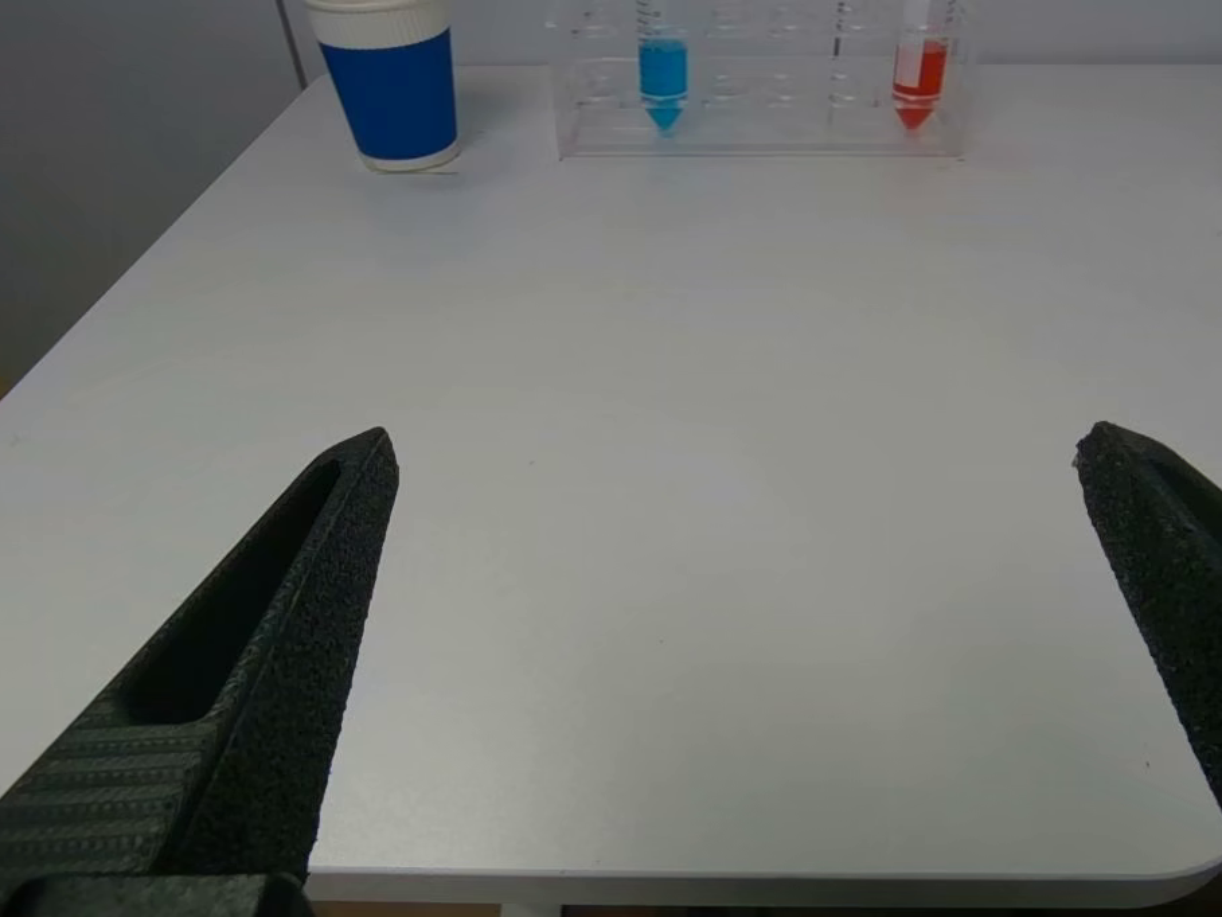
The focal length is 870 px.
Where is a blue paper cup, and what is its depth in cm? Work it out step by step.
Pixel: (393, 129)
Edge pixels: (337, 87), (452, 77)
Span in pixels = √((452 - 337)² + (87 - 77)²) = 115 px
Actual span ≈ 6.3 cm
Depth = focal length × actual span / span in pixels = 870 × 6.3 / 115 = 47.7 cm
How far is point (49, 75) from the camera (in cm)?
70.1
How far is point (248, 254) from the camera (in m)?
0.439
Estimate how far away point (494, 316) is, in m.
0.393
